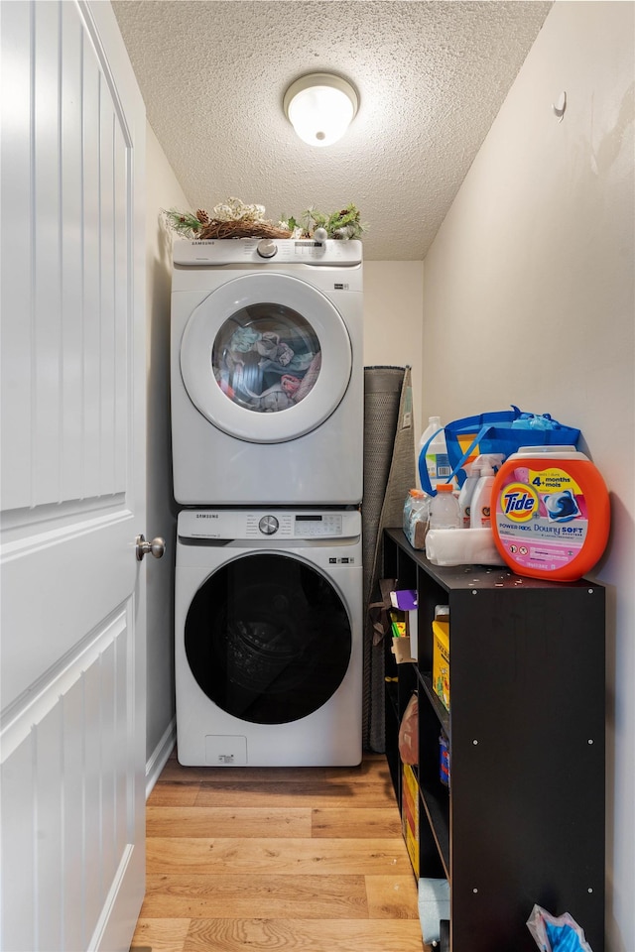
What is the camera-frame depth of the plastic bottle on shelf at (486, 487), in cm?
117.0
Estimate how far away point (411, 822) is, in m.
1.364
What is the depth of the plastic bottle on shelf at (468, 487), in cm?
123.9
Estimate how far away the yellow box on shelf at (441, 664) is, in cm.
108.0
